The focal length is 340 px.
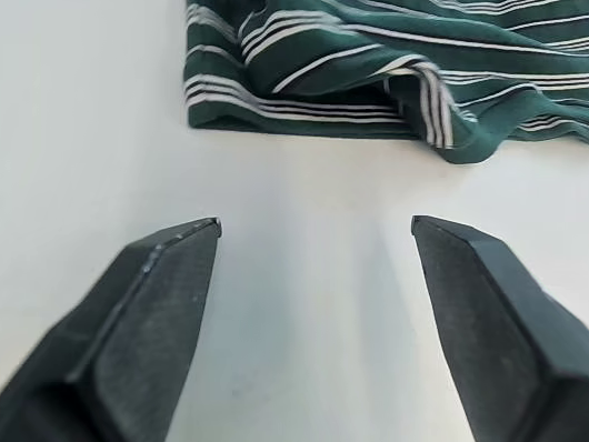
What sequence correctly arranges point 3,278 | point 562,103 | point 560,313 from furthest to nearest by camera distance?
point 562,103
point 3,278
point 560,313

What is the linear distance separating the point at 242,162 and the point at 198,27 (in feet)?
0.197

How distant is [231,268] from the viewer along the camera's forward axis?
0.351 ft

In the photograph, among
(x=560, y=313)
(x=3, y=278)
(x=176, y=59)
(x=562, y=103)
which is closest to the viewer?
(x=560, y=313)

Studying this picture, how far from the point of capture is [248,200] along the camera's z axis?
0.119m

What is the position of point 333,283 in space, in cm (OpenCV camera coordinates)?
(1.3, 2.1, 11.2)

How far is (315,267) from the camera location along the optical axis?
11.3cm

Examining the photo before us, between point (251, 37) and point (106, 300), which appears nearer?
point (106, 300)

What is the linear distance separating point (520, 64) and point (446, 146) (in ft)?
0.285

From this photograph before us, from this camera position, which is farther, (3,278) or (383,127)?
(383,127)

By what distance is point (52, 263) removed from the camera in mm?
99

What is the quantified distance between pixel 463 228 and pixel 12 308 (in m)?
0.118

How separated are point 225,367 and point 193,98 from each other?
0.303ft

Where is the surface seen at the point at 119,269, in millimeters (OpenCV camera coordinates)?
(-33, 9, 65)

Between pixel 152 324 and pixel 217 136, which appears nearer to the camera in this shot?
pixel 152 324

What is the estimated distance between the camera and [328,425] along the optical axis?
0.094 metres

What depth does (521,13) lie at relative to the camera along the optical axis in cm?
22.1

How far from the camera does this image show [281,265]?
0.363ft

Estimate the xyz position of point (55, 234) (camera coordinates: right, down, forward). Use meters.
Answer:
(-0.070, 0.004, 0.102)

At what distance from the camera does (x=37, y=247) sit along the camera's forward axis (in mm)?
100

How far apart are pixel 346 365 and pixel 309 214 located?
0.172 ft

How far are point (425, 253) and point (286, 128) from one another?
7.5 centimetres

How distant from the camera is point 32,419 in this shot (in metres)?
0.049
